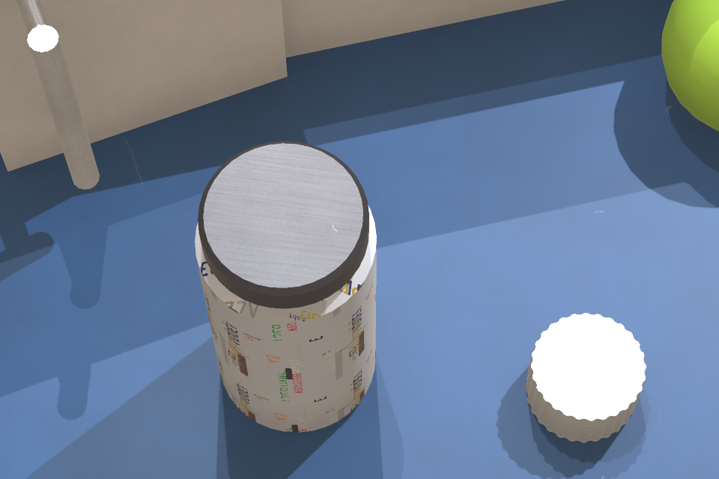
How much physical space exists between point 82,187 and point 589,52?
8.98 inches

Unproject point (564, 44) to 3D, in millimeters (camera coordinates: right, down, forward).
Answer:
(89, -85, 812)

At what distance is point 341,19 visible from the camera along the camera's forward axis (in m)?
0.79

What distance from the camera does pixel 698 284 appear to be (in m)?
0.76

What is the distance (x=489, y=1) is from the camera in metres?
0.81

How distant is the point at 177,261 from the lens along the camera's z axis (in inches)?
30.30

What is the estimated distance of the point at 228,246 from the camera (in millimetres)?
618

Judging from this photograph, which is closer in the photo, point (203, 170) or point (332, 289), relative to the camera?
point (332, 289)

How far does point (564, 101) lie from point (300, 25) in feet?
0.39

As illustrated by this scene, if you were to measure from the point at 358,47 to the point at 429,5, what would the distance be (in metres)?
0.04

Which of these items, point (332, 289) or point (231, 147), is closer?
point (332, 289)

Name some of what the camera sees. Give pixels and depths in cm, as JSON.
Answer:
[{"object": "jar", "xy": [290, 284], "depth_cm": 61.3}]

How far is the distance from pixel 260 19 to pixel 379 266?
0.366 ft

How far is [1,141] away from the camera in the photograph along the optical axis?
76.1 centimetres

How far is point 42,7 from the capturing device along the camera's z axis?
2.187ft

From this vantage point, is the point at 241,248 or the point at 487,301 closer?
the point at 241,248

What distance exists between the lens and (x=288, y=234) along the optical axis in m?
0.62

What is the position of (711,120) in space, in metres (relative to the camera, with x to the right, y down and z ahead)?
(0.144, -0.048, 0.761)
